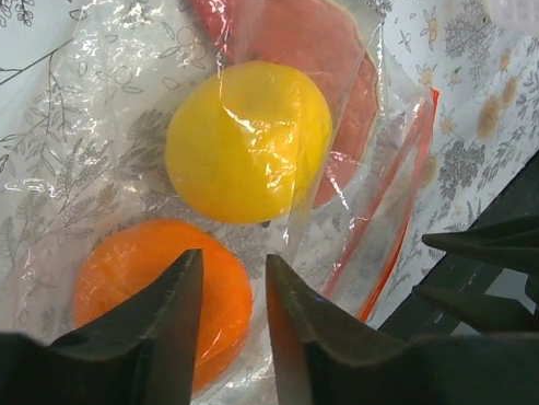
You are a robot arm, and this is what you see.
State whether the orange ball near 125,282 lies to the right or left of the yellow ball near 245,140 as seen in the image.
Left.

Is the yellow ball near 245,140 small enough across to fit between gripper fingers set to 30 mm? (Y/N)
N.

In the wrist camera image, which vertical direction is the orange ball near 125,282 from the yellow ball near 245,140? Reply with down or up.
Down.

